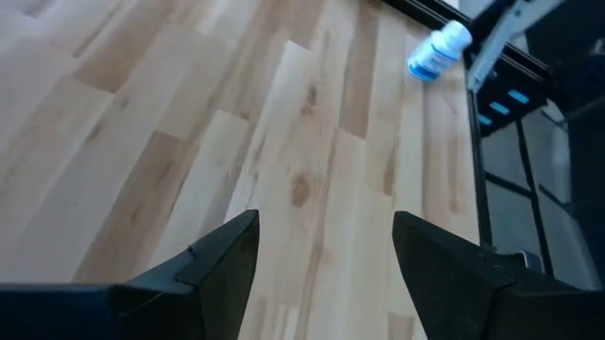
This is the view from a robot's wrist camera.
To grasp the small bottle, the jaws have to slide right.
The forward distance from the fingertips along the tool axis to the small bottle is 0.372 meters.
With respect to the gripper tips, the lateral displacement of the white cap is 0.199 meters to the right.
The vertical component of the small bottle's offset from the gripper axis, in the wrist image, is 0.068 meters up.
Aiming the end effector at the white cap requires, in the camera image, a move up.
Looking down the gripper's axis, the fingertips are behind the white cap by 0.362 meters.
